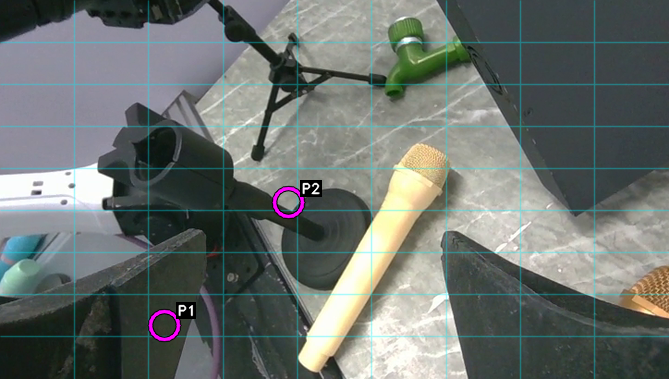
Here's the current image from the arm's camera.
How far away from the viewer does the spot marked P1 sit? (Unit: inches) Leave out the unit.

4.5

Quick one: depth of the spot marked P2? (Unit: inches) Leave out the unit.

19.1

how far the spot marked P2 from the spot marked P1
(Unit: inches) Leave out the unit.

14.7

